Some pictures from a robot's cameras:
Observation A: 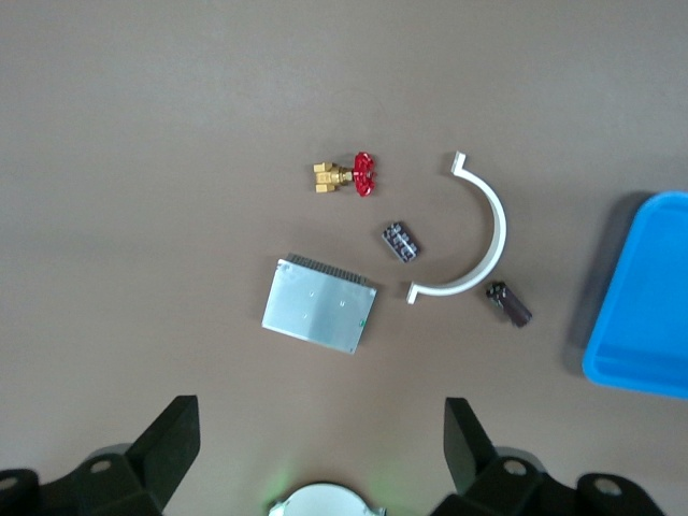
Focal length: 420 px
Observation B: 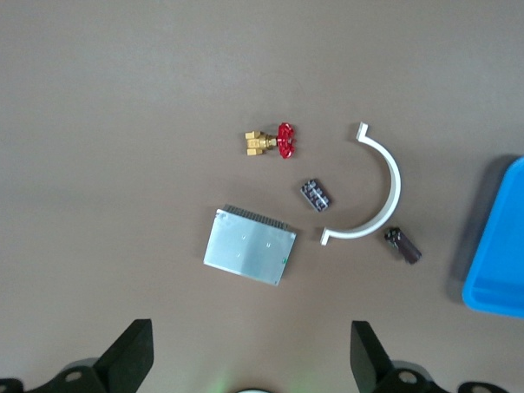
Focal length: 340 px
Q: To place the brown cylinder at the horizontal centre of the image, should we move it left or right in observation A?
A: left
